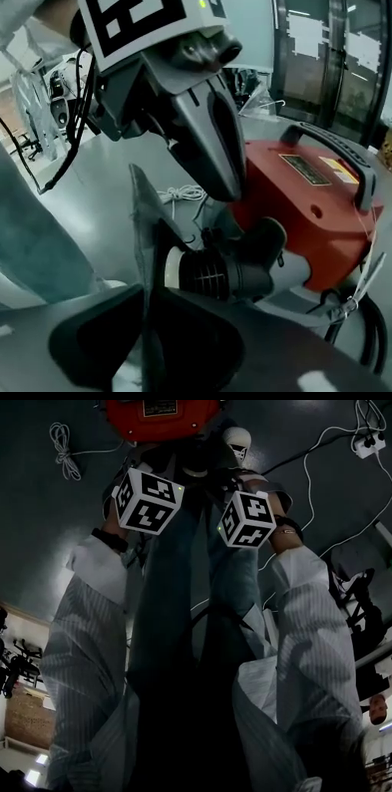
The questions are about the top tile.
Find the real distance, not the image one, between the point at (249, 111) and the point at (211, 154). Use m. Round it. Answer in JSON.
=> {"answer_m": 2.35}
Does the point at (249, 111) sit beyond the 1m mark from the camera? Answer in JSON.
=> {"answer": true}
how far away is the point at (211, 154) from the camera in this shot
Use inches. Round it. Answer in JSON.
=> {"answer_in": 5}
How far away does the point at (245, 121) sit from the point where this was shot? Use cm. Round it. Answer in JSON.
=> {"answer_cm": 189}
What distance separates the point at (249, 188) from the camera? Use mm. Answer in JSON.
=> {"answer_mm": 163}
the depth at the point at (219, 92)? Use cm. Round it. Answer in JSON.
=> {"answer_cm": 14}
